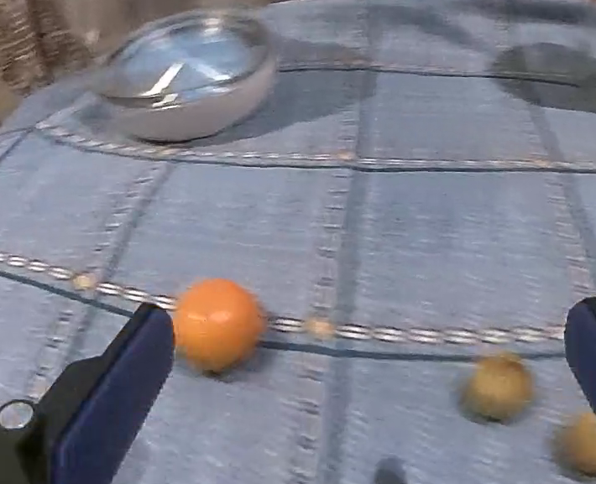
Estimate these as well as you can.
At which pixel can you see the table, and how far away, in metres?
(375, 212), 0.28 meters

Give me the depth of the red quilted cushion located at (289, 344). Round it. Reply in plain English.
I don't see any red quilted cushion in this image.

